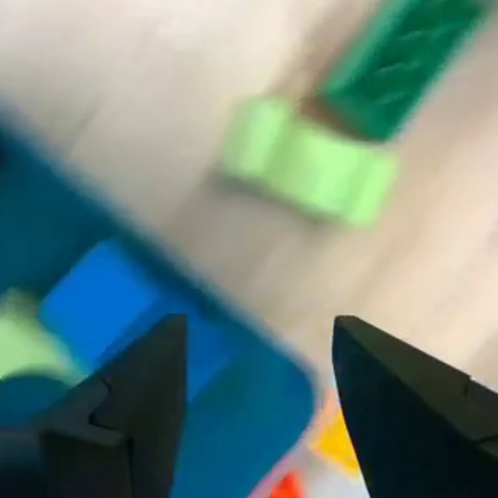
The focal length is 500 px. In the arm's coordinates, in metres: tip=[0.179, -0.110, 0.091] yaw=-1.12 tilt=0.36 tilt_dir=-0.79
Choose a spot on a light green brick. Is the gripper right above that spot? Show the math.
Light green brick: at (311, 163)
Spot straight below the gripper: (148, 246)
Offset right in the image ≈ 0.063 m
Offset up in the image ≈ 0.032 m
Image right, in the arm's axes = (cos(yaw), sin(yaw)) = (cos(-1.12), sin(-1.12)) = (0.436, -0.900)
Image up, in the arm's axes = (-sin(yaw), cos(yaw)) = (0.900, 0.436)
Move = offset right × image right + offset up × image up = 0.063 × (0.436, -0.900) + 0.032 × (0.900, 0.436) = (0.056, -0.043) m
New position = tip + move = (0.179, -0.110) + (0.056, -0.043) = (0.235, -0.153) m
Length of the move = √(0.056² + (-0.043)²) = 0.071 m
Lined up (within 0.02 m)? 0.071 ≥ 0.02, so no
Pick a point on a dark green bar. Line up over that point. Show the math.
Dark green bar: at (406, 46)
Spot straight below the gripper: (148, 246)
Offset right in the image ≈ 0.097 m
Offset up in the image ≈ 0.075 m
Image right, in the arm's axes = (cos(yaw), sin(yaw)) = (cos(-1.12), sin(-1.12)) = (0.436, -0.900)
Image up, in the arm's axes = (-sin(yaw), cos(yaw)) = (0.900, 0.436)
Move = offset right × image right + offset up × image up = 0.097 × (0.436, -0.900) + 0.075 × (0.900, 0.436) = (0.110, -0.055) m
New position = tip + move = (0.179, -0.110) + (0.110, -0.055) = (0.289, -0.165) m
Length of the move = √(0.110² + (-0.055)²) = 0.123 m
Already lined up (within 0.02 m)? 0.123 ≥ 0.02, so no
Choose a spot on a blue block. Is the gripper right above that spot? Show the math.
Blue block: at (97, 302)
Spot straight below the gripper: (148, 246)
Offset right in the image ≈ -0.027 m
Offset up in the image ≈ -0.003 m
Image right, in the arm's axes = (cos(yaw), sin(yaw)) = (cos(-1.12), sin(-1.12)) = (0.436, -0.900)
Image up, in the arm's axes = (-sin(yaw), cos(yaw)) = (0.900, 0.436)
Move = offset right × image right + offset up × image up = -0.027 × (0.436, -0.900) + (-0.003) × (0.900, 0.436) = (-0.014, 0.023) m
New position = tip + move = (0.179, -0.110) + (-0.014, 0.023) = (0.165, -0.087) m
Length of the move = √((-0.014)² + 0.023²) = 0.027 m
Lined up (within 0.02 m)? 0.027 ≥ 0.02, so no
